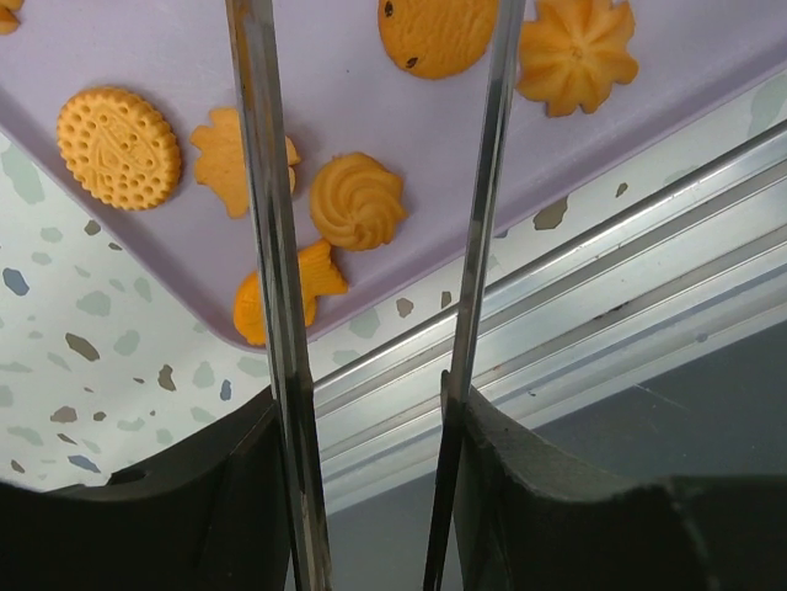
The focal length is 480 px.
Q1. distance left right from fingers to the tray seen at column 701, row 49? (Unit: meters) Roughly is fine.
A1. Roughly 0.12 m to the right for the tray seen at column 701, row 49.

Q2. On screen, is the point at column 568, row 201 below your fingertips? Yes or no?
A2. No.

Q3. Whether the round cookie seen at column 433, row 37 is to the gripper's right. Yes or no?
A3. yes

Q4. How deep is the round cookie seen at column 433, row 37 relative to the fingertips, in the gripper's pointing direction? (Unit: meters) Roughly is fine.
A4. It's 0.10 m.

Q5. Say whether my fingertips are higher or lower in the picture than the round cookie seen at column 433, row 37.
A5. In the picture, the fingertips appear lower than the round cookie seen at column 433, row 37.

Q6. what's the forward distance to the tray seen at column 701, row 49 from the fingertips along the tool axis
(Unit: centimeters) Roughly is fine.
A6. Close to 10 cm.

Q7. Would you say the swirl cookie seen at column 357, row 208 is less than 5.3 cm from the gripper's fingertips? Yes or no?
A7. no

